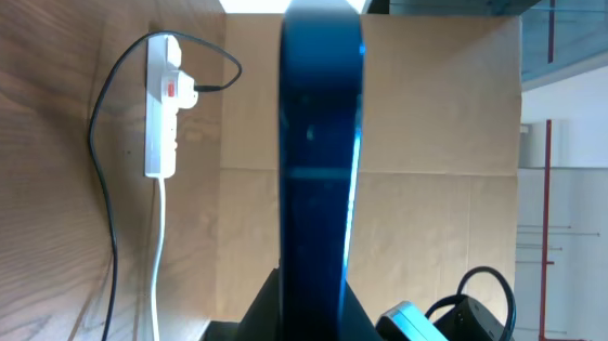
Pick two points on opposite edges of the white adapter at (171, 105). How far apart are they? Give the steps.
Physical span ≈ 20.0 cm
Edges: (170, 176), (173, 37)
Span in the image = sqrt((173 - 170)^2 + (176 - 37)^2) = 139 px
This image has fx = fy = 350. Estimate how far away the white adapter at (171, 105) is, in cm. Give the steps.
Depth = focal length * physical span / span in the image = 350 * 20.0 / 139 = 50.4 cm
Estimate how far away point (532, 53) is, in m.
2.799
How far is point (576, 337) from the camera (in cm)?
289.9
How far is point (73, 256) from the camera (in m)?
0.348
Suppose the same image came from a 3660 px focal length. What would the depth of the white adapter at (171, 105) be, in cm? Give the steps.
Depth = focal length * physical span / span in the image = 3660 * 20.0 / 139 = 526.6 cm
